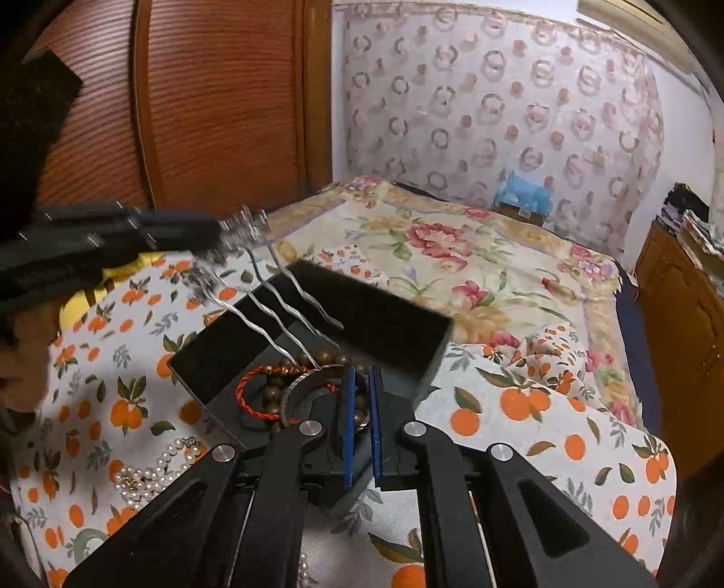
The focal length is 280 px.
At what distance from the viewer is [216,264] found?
14.2 centimetres

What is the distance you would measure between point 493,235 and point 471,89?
1.161 meters

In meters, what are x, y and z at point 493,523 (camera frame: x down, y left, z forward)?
(0.056, -0.034, 0.049)

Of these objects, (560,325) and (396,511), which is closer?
(396,511)

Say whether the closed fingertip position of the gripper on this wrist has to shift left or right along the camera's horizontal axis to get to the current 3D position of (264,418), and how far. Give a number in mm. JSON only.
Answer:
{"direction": "left", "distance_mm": 62}

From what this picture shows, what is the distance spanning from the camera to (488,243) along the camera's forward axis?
0.958 metres

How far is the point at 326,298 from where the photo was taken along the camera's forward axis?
8.41 inches

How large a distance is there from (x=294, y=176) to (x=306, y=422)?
1.293m

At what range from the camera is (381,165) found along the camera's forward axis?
1959mm

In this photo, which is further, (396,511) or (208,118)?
(208,118)

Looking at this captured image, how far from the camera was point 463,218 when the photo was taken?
1099 millimetres

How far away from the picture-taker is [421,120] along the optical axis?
159.4 cm

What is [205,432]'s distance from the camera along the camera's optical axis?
0.528ft

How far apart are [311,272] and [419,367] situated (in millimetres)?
106

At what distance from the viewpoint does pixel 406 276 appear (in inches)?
30.28

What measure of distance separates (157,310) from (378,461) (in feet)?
0.988

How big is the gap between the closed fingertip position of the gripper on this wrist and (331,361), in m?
0.072

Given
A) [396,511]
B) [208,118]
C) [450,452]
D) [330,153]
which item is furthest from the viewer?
[330,153]

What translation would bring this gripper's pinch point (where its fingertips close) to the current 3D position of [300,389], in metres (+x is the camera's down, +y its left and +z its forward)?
(0.017, 0.039, 0.040)

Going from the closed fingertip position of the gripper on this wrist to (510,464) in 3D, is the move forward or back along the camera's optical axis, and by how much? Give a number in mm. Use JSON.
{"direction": "back", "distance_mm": 70}

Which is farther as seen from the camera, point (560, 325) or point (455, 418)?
point (560, 325)

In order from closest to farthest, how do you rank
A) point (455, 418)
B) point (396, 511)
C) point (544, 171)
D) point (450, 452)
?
point (450, 452) < point (396, 511) < point (455, 418) < point (544, 171)

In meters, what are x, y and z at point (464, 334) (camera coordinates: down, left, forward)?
(0.065, -0.231, 0.592)

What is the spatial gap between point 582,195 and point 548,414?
187.7 centimetres

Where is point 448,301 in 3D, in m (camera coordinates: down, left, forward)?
(-0.008, -0.223, 0.685)

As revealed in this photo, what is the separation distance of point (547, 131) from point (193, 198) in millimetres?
1938

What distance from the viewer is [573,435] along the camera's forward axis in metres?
0.146
